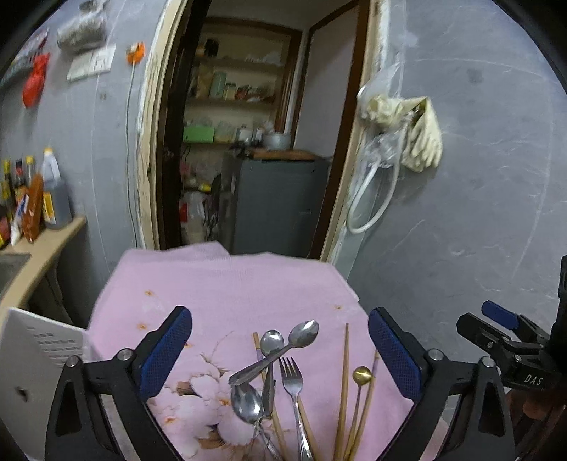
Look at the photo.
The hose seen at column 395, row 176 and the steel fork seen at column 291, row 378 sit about 0.659 meters from each other.
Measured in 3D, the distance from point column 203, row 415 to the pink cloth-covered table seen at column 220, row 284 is 0.228 meters.
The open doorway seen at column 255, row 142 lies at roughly 1.241 meters from the camera.
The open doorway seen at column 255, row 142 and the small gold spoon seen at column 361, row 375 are 1.318 meters apart.
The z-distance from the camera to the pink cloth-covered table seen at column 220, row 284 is 0.371 meters.
